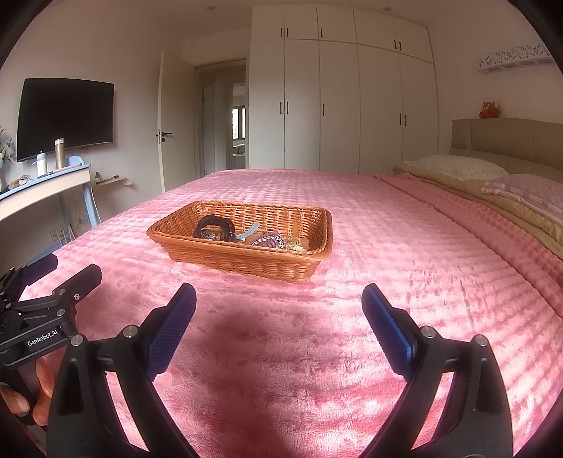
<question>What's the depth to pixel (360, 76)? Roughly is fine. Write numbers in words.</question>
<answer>One hundred sixty-nine centimetres</answer>
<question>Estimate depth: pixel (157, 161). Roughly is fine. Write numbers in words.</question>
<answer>Two hundred one centimetres</answer>
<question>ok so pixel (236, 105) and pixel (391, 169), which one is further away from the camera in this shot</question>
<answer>Pixel (236, 105)</answer>
